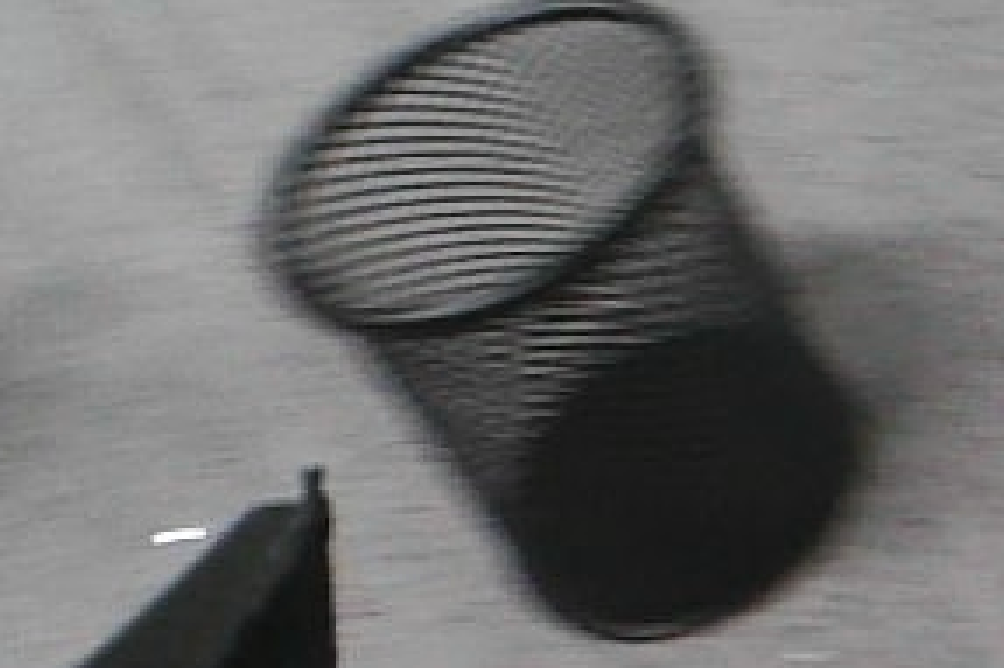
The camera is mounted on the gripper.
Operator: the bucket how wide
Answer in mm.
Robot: 70mm
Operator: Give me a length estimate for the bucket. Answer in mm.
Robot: 128mm
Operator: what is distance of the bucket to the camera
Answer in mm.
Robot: 282mm
